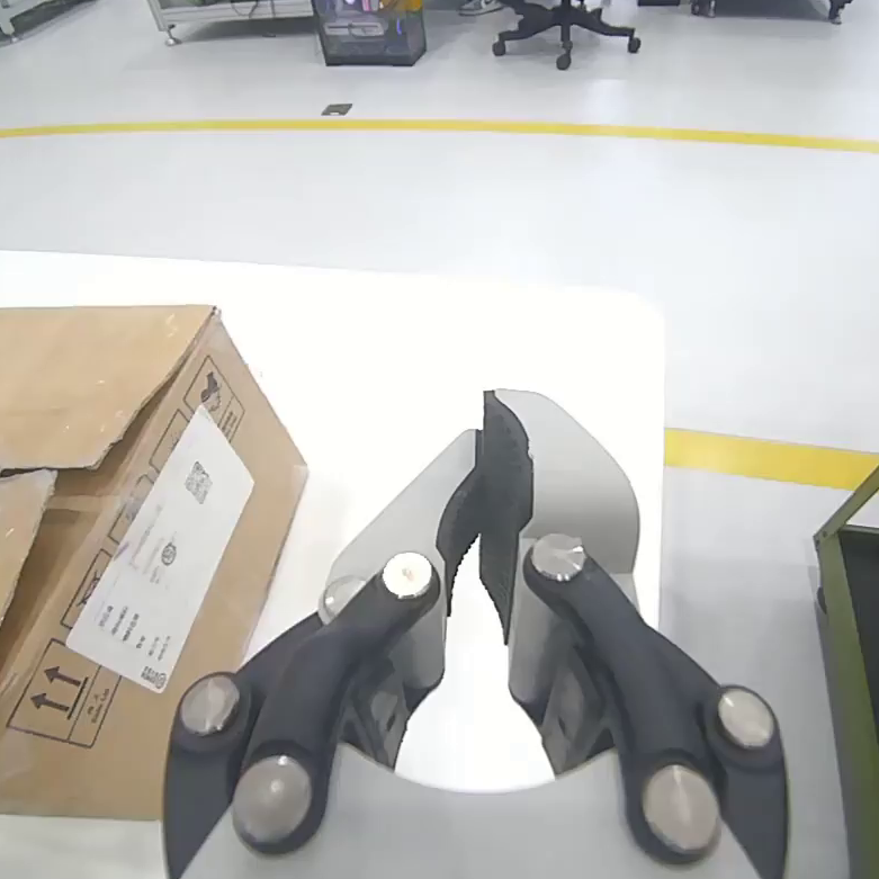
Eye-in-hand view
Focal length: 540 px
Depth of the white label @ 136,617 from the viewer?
25.1 centimetres
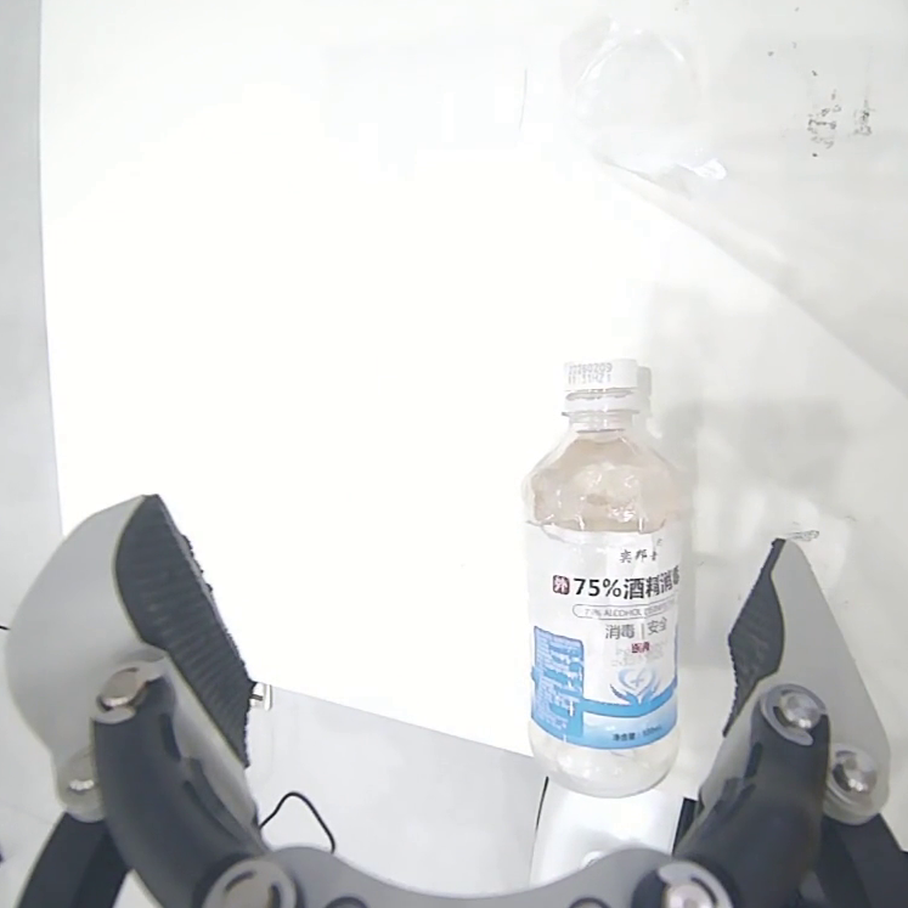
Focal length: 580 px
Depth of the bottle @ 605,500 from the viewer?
21.9 centimetres
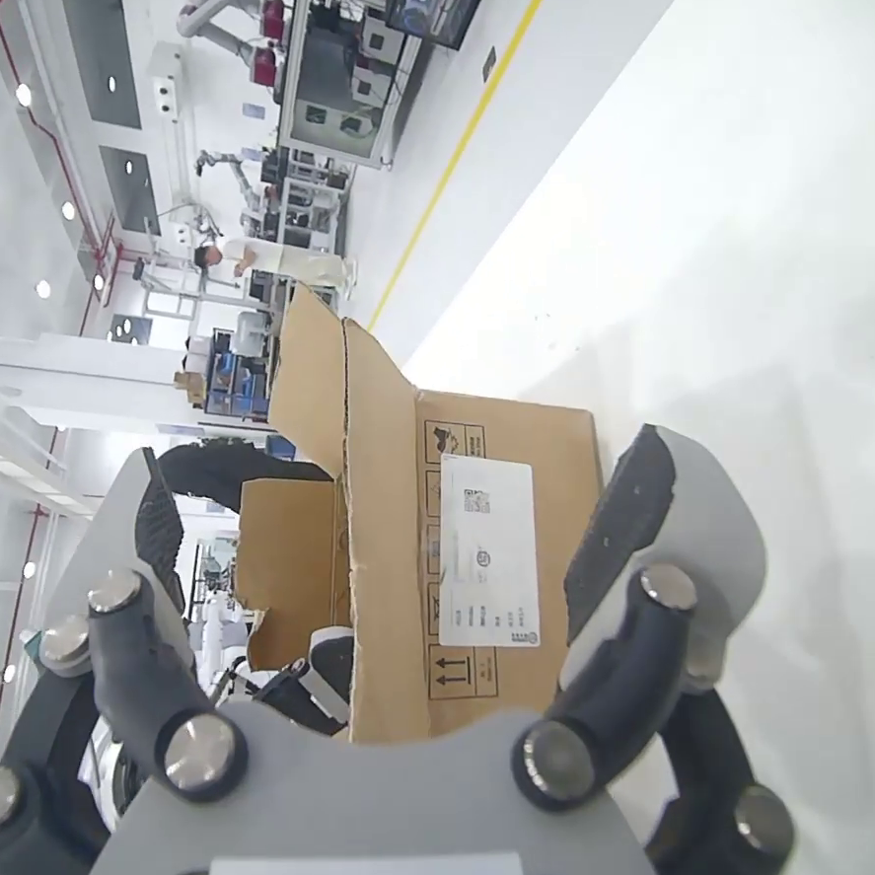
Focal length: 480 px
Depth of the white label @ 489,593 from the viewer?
29.8 centimetres
